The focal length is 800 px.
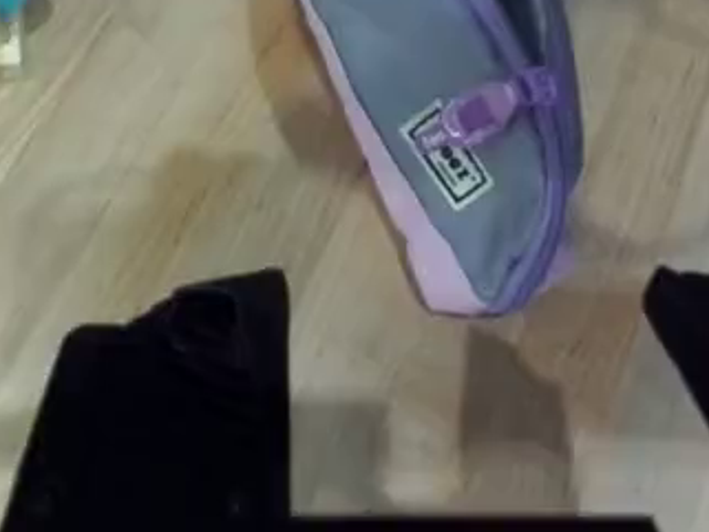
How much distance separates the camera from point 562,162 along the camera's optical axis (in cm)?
28.2

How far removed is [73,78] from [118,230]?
0.249ft

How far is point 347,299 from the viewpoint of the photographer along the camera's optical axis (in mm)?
344

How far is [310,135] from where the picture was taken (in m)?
0.362

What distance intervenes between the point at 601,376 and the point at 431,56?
0.157 m

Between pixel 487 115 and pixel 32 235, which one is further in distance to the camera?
pixel 32 235

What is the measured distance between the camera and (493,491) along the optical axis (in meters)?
0.331

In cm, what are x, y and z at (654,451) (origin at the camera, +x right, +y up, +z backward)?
(12.3, -7.6, -34.8)

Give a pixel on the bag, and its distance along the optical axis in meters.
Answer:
(445, 71), 0.292 meters

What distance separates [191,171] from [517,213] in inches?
5.60

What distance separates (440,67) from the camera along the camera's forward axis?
0.292 m

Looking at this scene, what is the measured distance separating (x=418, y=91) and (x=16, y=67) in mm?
174

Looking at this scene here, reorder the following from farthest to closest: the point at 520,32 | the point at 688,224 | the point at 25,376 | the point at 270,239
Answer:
the point at 688,224 > the point at 270,239 > the point at 25,376 > the point at 520,32

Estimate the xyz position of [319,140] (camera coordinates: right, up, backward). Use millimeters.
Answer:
(-16, 57, -362)

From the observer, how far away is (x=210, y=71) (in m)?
0.363

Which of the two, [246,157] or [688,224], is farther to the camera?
[688,224]

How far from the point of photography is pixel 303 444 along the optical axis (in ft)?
1.059

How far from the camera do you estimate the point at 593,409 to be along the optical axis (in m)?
0.348
